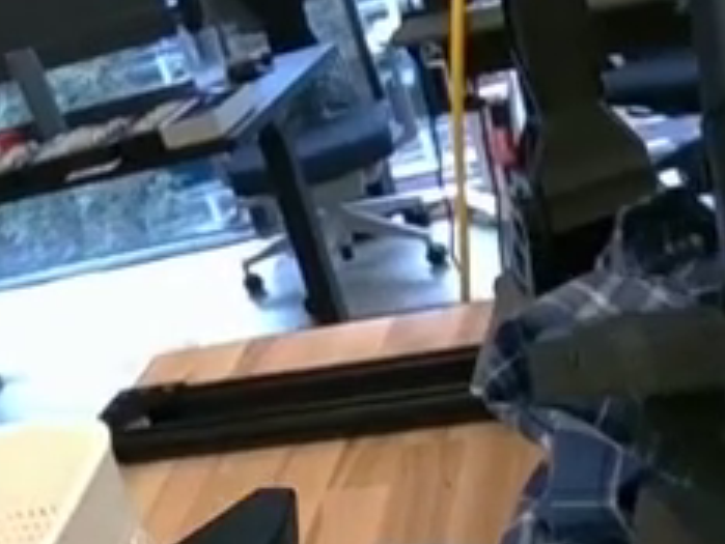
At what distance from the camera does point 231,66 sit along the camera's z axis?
235.9cm

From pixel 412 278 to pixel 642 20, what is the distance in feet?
7.287

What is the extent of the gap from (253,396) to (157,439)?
7.8 cm

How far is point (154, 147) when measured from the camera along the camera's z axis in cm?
194.3

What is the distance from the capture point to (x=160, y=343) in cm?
317.6

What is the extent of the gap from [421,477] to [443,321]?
201mm

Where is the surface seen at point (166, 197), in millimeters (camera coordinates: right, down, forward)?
(-686, -253, 3561)

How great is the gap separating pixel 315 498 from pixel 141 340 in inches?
106.49

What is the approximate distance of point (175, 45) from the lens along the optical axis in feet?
11.362

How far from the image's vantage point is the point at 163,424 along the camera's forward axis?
0.755m

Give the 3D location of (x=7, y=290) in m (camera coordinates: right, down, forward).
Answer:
(-1.319, 0.074, 3.740)

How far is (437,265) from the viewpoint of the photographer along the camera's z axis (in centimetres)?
311.4

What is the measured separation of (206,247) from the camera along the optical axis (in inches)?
143.07

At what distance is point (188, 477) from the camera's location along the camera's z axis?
0.690m

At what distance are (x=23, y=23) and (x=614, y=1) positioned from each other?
2.978 meters

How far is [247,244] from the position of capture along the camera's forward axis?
11.843ft

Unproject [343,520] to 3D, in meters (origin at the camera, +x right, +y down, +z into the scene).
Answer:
(-0.011, 0.149, 0.591)
